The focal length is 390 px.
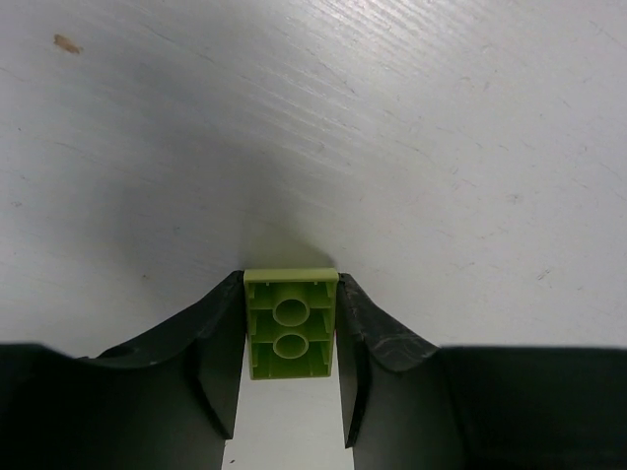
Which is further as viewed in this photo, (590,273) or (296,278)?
(590,273)

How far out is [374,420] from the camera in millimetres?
66

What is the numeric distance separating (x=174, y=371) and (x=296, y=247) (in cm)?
8.6

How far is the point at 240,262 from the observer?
0.148 meters

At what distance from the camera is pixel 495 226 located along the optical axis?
15.8cm

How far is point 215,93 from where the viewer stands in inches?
4.53

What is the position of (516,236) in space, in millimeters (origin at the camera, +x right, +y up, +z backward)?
(85, -1, -162)

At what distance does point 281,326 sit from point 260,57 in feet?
0.300

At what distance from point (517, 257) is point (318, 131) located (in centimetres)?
10.6

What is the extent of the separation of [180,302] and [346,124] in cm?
9.4

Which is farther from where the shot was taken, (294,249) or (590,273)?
(590,273)

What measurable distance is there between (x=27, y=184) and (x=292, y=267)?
0.094 metres

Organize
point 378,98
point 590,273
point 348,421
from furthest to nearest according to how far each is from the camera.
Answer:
point 590,273, point 378,98, point 348,421

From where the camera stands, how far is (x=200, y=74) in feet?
0.367

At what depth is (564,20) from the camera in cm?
12.0

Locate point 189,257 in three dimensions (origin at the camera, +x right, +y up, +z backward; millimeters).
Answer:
(-46, -8, -143)

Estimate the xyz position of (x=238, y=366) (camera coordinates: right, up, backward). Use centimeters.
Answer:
(-2.5, -4.3, -12.5)

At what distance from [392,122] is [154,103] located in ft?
0.246

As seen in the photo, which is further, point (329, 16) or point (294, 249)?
point (294, 249)

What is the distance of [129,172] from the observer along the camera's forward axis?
0.405 feet

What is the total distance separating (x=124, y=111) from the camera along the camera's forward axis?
0.373ft

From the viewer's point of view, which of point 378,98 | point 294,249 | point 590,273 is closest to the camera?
point 378,98

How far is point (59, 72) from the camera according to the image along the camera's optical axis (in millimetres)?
106
